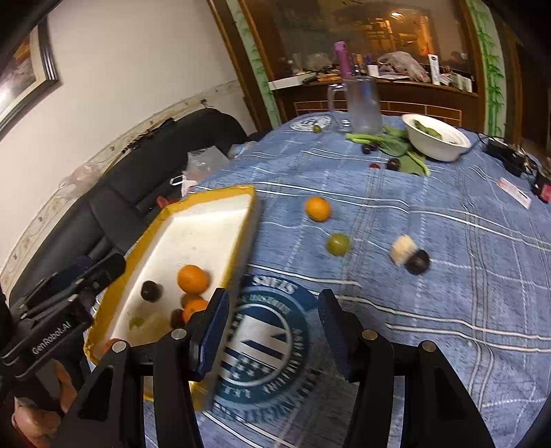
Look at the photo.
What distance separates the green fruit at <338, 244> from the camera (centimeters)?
Depth: 21.4 cm.
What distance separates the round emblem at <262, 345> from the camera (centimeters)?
Depth: 17.6 cm.
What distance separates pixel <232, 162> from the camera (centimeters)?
Depth: 47.2 cm.
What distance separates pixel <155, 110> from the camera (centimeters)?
Depth: 100.5 cm.
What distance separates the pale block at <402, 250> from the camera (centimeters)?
Depth: 17.8 cm.
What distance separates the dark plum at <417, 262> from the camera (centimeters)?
Depth: 17.0 cm.
